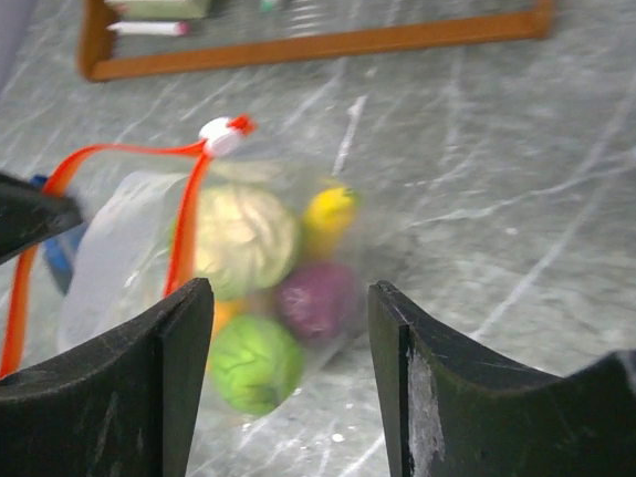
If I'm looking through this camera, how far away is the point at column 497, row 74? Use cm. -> Around 41.3 centimetres.
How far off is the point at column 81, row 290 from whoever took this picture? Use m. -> Around 0.289 metres.
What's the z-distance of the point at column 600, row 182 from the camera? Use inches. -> Around 14.7 inches.
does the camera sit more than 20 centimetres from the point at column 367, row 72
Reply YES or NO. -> YES.
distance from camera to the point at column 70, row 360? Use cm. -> Around 8.5 centimetres.
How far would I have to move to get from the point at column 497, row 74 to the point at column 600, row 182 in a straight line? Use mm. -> Around 123 millimetres.
